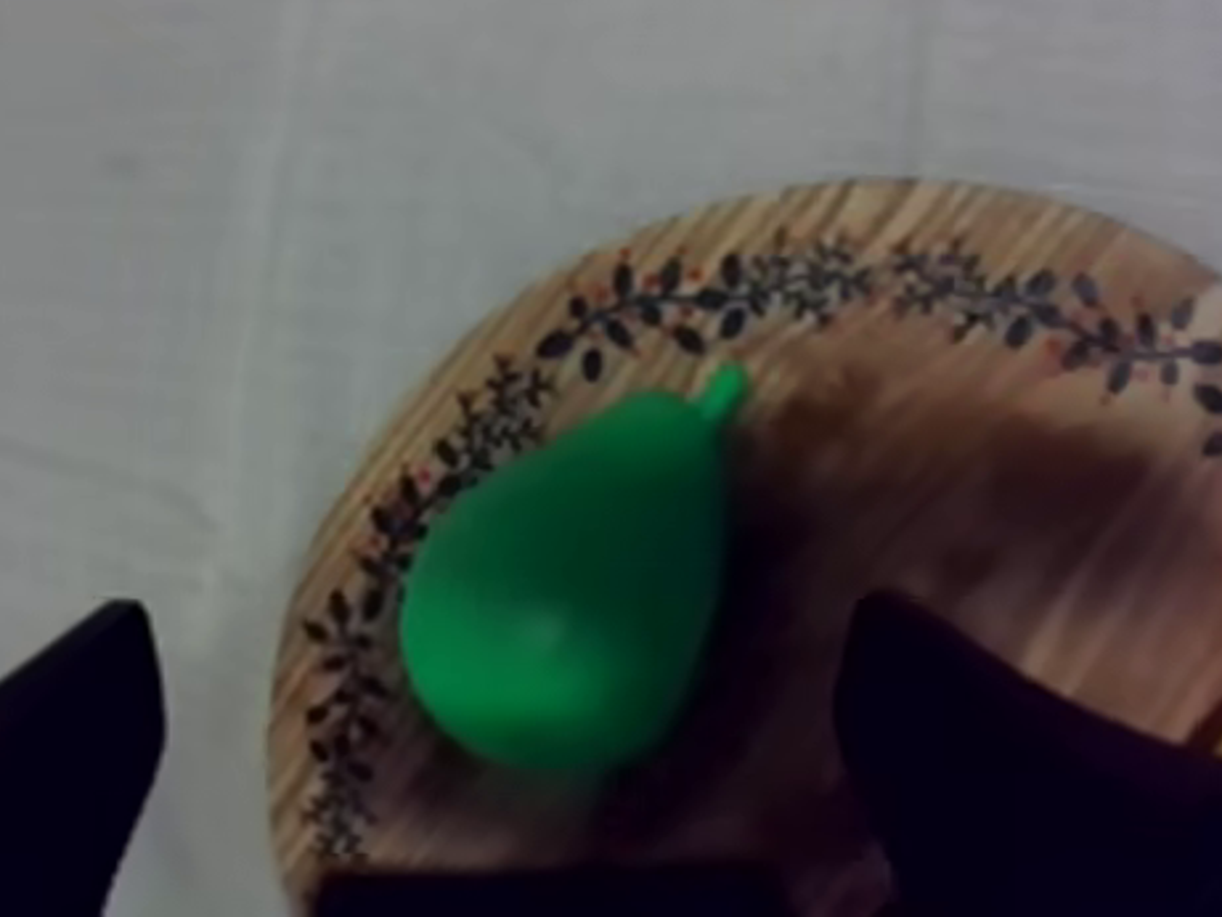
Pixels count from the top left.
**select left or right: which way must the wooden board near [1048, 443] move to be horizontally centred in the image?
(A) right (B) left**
B

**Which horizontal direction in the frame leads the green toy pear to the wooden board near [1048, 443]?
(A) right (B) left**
A

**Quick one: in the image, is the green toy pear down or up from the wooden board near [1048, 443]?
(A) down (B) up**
A

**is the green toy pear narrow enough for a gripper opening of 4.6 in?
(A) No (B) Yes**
B

